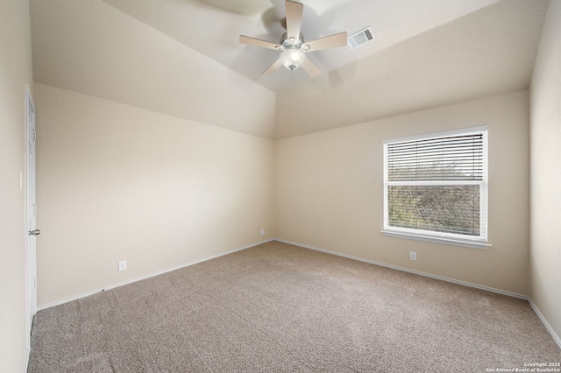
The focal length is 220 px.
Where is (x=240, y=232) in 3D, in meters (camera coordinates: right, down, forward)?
(-0.81, 0.94, 4.39)

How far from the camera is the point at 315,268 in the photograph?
11.4 ft

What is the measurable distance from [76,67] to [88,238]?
195 centimetres

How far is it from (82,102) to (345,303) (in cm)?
388

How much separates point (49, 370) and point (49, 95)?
2.63m

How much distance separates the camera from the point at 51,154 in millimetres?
2387

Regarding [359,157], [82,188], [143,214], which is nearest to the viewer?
[82,188]

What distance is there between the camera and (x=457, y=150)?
2.98 meters

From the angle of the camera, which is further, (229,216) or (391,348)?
(229,216)

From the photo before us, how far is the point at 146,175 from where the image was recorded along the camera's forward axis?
10.2 feet

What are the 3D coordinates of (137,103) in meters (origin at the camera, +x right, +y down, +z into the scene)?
(-1.96, -1.13, 2.95)

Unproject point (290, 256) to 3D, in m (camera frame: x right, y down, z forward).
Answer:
(0.19, 1.30, 4.04)

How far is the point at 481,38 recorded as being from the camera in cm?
218

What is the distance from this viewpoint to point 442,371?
155 centimetres

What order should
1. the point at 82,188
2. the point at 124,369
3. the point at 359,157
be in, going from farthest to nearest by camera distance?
the point at 359,157 → the point at 82,188 → the point at 124,369

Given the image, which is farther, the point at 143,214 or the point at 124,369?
the point at 143,214

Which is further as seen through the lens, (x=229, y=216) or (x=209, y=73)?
(x=229, y=216)

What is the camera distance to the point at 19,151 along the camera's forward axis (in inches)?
58.0

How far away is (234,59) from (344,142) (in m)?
2.29

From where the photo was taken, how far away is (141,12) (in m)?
2.08

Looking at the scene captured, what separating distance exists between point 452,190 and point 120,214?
4.55m

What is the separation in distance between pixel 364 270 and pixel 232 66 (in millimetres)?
3585

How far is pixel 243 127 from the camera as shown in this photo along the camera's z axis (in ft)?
13.9
